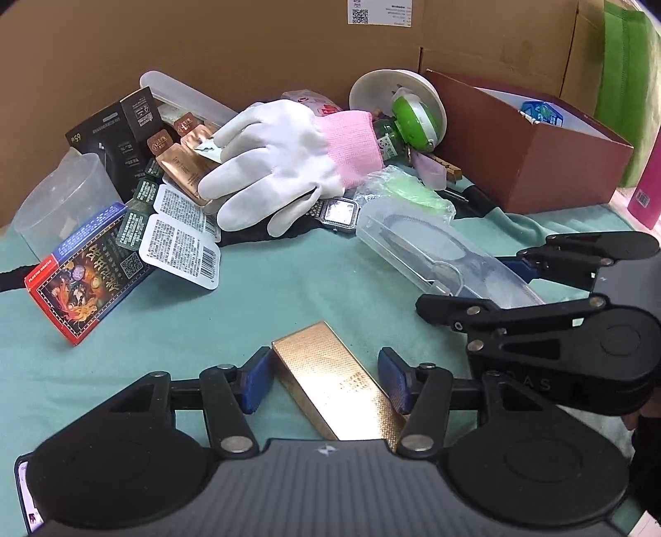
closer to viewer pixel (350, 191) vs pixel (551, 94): pixel (350, 191)
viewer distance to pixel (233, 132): 210 millimetres
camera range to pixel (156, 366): 153 millimetres
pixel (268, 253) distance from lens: 217 millimetres
